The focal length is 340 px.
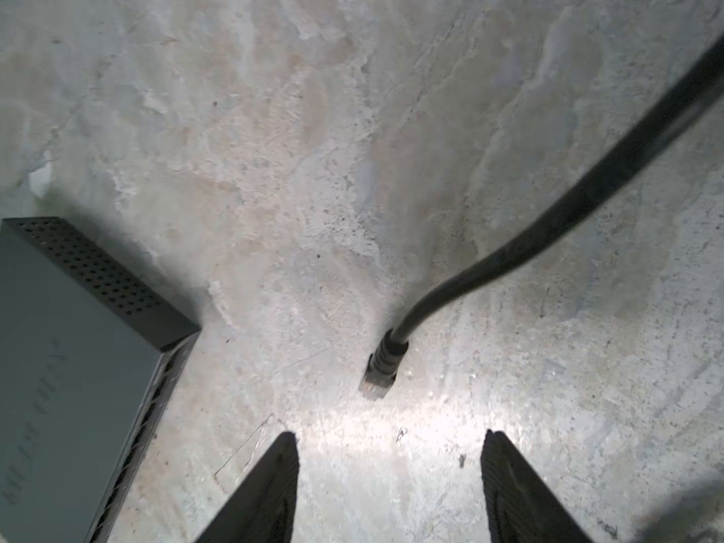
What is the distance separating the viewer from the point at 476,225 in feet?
0.424

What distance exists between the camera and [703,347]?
11.2 cm

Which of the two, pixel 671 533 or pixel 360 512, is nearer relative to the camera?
pixel 671 533

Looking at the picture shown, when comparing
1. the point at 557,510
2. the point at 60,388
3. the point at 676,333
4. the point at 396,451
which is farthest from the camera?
the point at 60,388

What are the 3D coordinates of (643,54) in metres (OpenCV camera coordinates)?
(0.093, -0.068, 0.103)

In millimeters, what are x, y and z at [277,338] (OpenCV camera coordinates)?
(-38, 29, 166)

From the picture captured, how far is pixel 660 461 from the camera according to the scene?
122mm

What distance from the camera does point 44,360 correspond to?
0.180 m

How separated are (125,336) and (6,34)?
0.539ft

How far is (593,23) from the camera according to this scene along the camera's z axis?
0.106 meters

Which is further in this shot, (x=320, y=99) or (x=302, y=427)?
(x=302, y=427)

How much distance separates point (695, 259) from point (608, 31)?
7.8 centimetres

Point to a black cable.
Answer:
(626, 154)

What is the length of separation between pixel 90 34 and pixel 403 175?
0.168 metres

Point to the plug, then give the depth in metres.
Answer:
[379, 377], 0.151 metres

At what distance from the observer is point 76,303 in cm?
16.7

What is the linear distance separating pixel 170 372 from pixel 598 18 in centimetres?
22.3

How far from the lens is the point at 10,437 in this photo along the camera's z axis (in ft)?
0.650

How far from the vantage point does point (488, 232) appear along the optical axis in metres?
0.128
